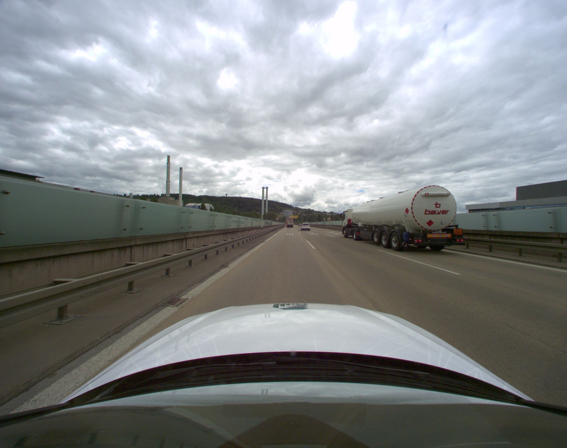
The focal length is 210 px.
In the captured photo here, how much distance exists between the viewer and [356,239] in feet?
61.1

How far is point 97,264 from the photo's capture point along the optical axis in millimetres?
4711

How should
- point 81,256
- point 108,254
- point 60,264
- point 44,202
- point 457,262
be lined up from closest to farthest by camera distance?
point 44,202 < point 60,264 < point 81,256 < point 108,254 < point 457,262

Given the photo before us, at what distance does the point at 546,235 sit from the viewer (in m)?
8.90

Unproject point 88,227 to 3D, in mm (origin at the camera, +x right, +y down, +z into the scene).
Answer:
(-4180, 107, 4464)

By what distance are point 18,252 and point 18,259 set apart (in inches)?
8.6

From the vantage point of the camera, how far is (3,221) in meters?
3.17

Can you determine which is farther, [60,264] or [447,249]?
[447,249]

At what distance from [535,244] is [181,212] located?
13846mm

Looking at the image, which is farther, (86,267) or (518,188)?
(518,188)

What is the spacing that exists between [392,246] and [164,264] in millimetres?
11510

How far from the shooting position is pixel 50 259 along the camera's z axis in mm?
3808

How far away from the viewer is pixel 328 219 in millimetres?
53961

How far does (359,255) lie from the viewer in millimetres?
10143

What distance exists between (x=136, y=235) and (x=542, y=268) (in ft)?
41.5

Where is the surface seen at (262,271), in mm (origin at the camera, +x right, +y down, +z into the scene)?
(-807, 1536, 6772)

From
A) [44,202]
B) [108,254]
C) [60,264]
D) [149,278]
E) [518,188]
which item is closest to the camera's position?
[44,202]

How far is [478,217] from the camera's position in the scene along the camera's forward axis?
1230 cm

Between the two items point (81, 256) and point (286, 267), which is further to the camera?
point (286, 267)

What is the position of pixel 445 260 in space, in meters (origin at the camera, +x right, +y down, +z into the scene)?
(6.33, 1.49, 8.50)

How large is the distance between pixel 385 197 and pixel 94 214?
14.7 m

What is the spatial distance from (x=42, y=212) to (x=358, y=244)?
602 inches

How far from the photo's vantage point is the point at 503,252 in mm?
9891
